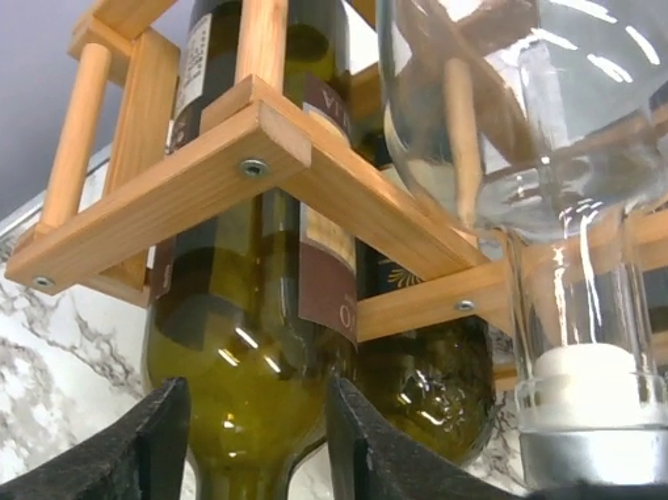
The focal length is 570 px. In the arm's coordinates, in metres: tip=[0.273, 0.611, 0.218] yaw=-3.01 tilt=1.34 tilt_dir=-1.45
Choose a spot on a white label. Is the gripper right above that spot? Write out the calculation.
White label: at (193, 59)
Going straight down, the gripper lands at: (259, 411)
Error right in the picture: about -0.028 m
Error up in the picture: about 0.142 m
Picture right, in the arm's axes = (cos(yaw), sin(yaw)) = (cos(-3.01), sin(-3.01)) = (-0.991, -0.131)
Picture up, in the arm's axes = (-sin(yaw), cos(yaw)) = (0.131, -0.991)
Move = error right * picture right + error up * picture up = -0.028 * (-0.991, -0.131) + 0.142 * (0.131, -0.991) = (0.046, -0.137) m
Goal = tip + move = (0.273, 0.611) + (0.046, -0.137) = (0.319, 0.474) m
Length of the move = sqrt(0.046^2 + (-0.137)^2) = 0.145 m
Lined up (within 0.02 m)? 0.145 >= 0.02, so no
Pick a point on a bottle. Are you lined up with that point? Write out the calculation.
Bottle: at (251, 278)
Going straight down, the gripper lands at: (259, 411)
Error right in the picture: about -0.004 m
Error up in the picture: about 0.042 m
Picture right, in the arm's axes = (cos(yaw), sin(yaw)) = (cos(-3.01), sin(-3.01)) = (-0.991, -0.131)
Picture up, in the arm's axes = (-sin(yaw), cos(yaw)) = (0.131, -0.991)
Move = error right * picture right + error up * picture up = -0.004 * (-0.991, -0.131) + 0.042 * (0.131, -0.991) = (0.009, -0.041) m
Goal = tip + move = (0.273, 0.611) + (0.009, -0.041) = (0.282, 0.570) m
Length of the move = sqrt(0.009^2 + (-0.041)^2) = 0.042 m
Lined up (within 0.02 m)? 0.042 >= 0.02, so no
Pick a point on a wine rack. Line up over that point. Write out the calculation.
Wine rack: at (263, 150)
Going straight down, the gripper lands at: (259, 411)
Error right in the picture: about 0.000 m
Error up in the picture: about 0.046 m
Picture right, in the arm's axes = (cos(yaw), sin(yaw)) = (cos(-3.01), sin(-3.01)) = (-0.991, -0.131)
Picture up, in the arm's axes = (-sin(yaw), cos(yaw)) = (0.131, -0.991)
Move = error right * picture right + error up * picture up = 0.000 * (-0.991, -0.131) + 0.046 * (0.131, -0.991) = (0.006, -0.046) m
Goal = tip + move = (0.273, 0.611) + (0.006, -0.046) = (0.279, 0.565) m
Length of the move = sqrt(0.006^2 + (-0.046)^2) = 0.046 m
Lined up before the move (within 0.02 m)? 0.046 >= 0.02, so no
